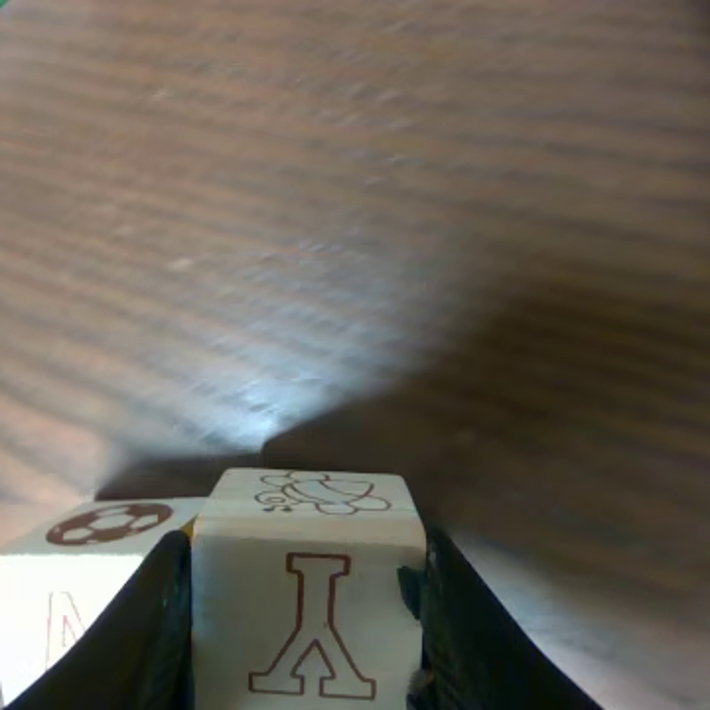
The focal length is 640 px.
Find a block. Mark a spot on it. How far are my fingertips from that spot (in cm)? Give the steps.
Where the fingertips would meet: at (292, 587), depth ≈ 9.5 cm
Block: at (310, 535), depth ≈ 8.6 cm
Ahead = object depth - fingertip depth = 8.6 - 9.5 = -0.9 cm
Right of the fingertips ≈ 0.2 cm
Down from the fingertips ≈ -1.0 cm
Total distance = sqrt(ahead^2 + right^2 + down^2) = sqrt((-0.9)^2 + 0.2^2 + (-1.0)^2) = 1.4 cm
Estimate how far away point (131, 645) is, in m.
0.065
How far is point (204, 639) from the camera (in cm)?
8.6
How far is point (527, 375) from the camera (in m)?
0.103
